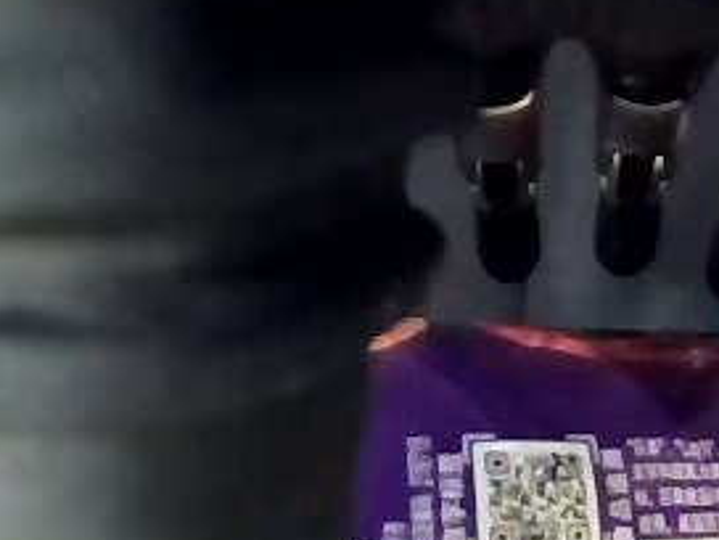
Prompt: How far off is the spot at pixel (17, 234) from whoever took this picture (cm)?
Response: Maybe 4.9 centimetres.

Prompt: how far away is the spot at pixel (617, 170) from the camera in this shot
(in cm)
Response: 14.3 centimetres or so.

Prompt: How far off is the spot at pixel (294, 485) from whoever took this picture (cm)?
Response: About 5.9 centimetres.

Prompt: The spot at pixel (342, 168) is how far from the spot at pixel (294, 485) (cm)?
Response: 2.3 centimetres

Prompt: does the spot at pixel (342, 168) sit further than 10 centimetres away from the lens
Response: No

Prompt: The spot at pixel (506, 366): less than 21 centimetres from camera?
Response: Yes

